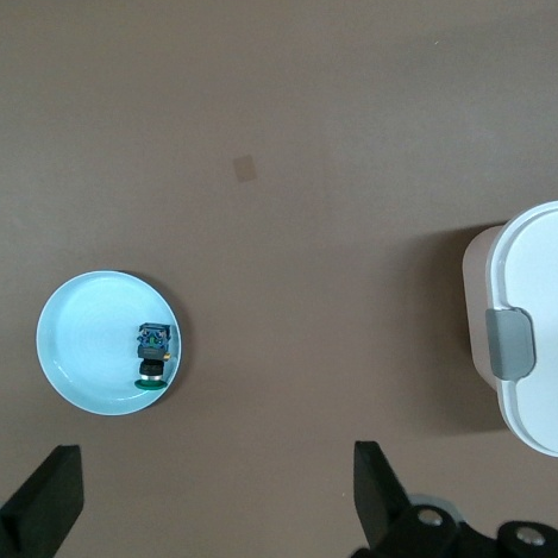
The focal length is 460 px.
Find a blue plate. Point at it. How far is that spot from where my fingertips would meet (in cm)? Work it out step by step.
Where the fingertips would meet: pixel (221, 452), depth ≈ 16.4 cm
Blue plate: pixel (92, 319), depth ≈ 58.6 cm
Ahead = object depth - fingertip depth = 58.6 - 16.4 = 42.2 cm
Right of the fingertips ≈ -19.1 cm
Down from the fingertips ≈ -0.9 cm
Total distance = sqrt(ahead^2 + right^2 + down^2) = sqrt(42.2^2 + (-19.1)^2 + (-0.9)^2) = 46.3 cm
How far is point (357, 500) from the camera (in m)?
0.145
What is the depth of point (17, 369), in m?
0.603
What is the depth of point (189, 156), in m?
0.562
